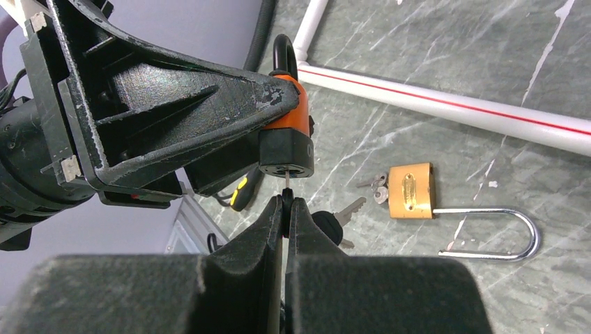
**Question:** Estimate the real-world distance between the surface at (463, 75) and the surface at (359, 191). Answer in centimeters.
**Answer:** Somewhere around 16.8 centimeters.

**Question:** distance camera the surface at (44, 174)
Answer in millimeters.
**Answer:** Looks like 141 millimeters.

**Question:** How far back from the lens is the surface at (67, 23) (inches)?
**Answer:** It's about 5.1 inches away.

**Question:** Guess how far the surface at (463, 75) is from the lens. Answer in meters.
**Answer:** Roughly 0.310 meters from the viewpoint.

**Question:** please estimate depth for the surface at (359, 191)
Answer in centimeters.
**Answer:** I'd say 37.0 centimeters.

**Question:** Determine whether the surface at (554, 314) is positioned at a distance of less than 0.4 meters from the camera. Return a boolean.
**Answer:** true

